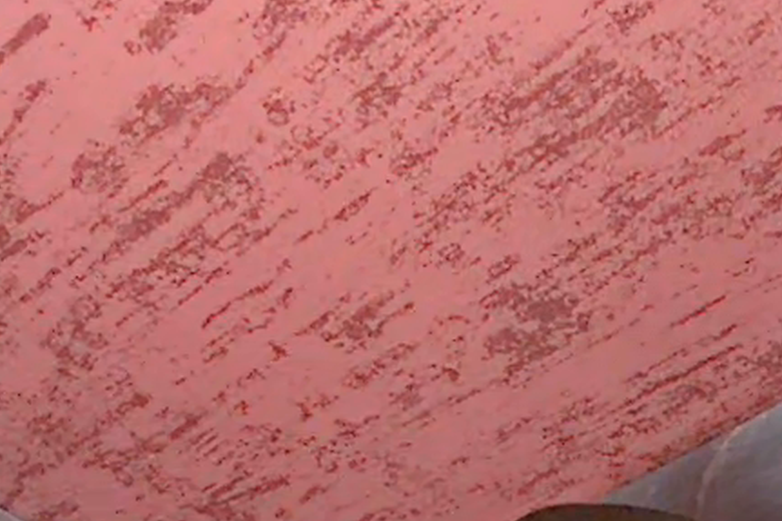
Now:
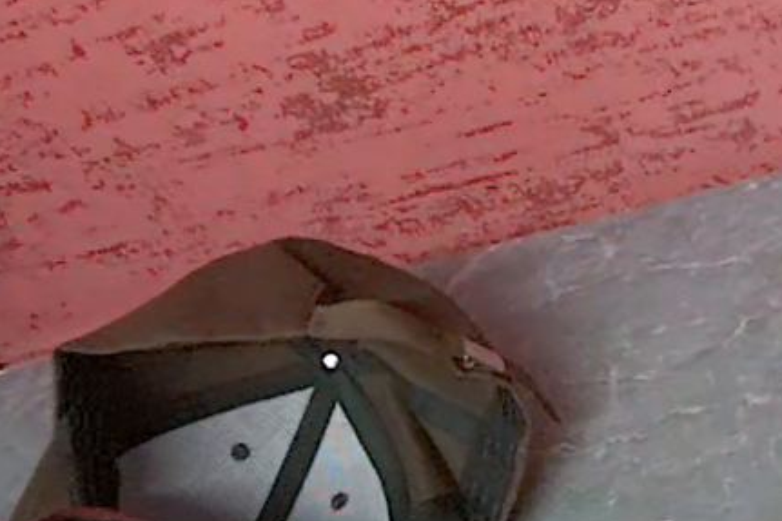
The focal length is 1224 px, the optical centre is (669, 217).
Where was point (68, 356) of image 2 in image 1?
out of view
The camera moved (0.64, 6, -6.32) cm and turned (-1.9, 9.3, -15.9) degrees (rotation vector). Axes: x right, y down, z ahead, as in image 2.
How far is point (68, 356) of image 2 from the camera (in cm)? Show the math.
Same point in image 1: out of view, so can't triangulate
Depth by eye: about 51.6 cm
